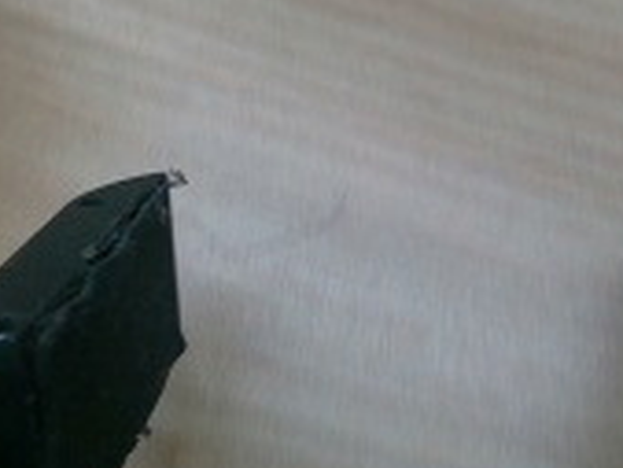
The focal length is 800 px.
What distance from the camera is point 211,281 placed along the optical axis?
0.392 ft

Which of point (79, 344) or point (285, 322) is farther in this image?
point (285, 322)

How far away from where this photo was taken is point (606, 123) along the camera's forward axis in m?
0.12

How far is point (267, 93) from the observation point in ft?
0.42

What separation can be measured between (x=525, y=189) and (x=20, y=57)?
0.273ft

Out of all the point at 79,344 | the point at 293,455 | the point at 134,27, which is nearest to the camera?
the point at 79,344

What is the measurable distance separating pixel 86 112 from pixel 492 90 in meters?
0.06

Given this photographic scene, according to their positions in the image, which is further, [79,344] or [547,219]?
[547,219]

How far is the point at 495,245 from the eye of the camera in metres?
0.12

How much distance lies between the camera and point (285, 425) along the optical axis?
0.11 meters

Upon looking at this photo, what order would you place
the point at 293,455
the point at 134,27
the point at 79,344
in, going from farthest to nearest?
the point at 134,27 > the point at 293,455 > the point at 79,344

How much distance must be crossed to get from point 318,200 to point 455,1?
4.2 centimetres

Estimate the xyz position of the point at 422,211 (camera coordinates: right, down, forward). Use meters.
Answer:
(0.017, -0.003, 0.120)

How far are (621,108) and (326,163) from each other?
48mm

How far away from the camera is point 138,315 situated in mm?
85

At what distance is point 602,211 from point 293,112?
0.165 ft

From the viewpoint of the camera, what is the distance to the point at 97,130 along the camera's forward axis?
0.13m

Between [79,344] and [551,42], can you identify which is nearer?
[79,344]

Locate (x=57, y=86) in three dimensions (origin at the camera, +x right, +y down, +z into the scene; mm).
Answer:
(-40, -24, 131)

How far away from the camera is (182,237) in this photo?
4.80 inches

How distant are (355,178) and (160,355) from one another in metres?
0.04

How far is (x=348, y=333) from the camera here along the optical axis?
4.56 inches

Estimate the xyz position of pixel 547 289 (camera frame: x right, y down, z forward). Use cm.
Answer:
(3.5, 0.8, 11.6)
